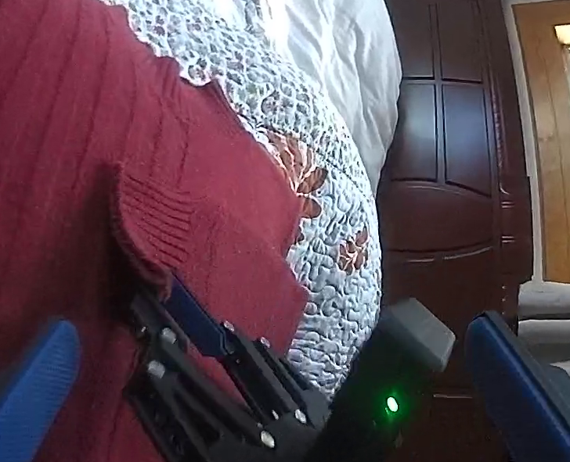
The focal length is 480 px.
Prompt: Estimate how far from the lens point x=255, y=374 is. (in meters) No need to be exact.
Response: Looks like 0.24 m.

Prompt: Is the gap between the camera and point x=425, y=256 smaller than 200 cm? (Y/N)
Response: Y

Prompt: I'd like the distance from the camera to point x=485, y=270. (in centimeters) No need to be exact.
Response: Depth: 117 cm.

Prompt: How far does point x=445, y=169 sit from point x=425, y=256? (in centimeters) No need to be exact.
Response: About 26 cm, straight-line.

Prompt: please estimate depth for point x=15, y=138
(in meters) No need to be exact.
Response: Somewhere near 0.19 m.

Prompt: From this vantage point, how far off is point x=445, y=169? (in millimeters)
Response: Around 1270 mm.

